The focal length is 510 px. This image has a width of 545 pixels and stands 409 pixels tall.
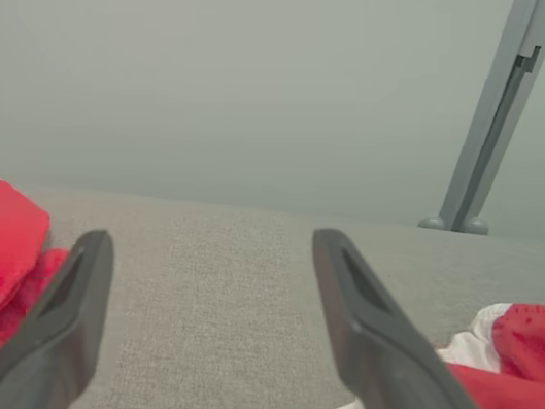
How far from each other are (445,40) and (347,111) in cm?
15.2

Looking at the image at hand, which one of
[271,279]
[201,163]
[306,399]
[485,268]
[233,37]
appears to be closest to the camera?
[306,399]

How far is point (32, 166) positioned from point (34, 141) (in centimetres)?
3.9

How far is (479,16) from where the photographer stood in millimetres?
673

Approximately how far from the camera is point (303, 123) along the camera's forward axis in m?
0.718

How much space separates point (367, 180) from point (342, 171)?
0.133 feet

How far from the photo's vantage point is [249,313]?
12.38 inches

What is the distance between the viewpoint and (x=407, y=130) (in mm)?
732

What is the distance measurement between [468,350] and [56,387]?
0.262 metres

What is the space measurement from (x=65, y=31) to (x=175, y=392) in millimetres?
554

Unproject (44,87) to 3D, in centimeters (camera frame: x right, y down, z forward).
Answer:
(-31.2, -16.2, 67.1)

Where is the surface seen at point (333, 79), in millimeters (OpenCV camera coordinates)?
(81, -168, 695)

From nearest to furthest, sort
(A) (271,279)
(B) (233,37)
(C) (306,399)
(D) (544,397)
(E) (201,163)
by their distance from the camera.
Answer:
(D) (544,397)
(C) (306,399)
(A) (271,279)
(B) (233,37)
(E) (201,163)

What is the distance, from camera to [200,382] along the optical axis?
0.259 metres

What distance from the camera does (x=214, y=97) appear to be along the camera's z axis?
0.694 m

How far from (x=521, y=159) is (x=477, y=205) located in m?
0.090

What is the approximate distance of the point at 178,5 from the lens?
25.20 inches

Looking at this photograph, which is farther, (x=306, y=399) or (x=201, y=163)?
(x=201, y=163)

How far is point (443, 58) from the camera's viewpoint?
0.693 meters

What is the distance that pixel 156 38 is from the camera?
0.654m

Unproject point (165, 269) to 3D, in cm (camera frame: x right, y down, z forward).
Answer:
(-7.3, 4.5, 34.3)

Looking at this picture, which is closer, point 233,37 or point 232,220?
point 232,220
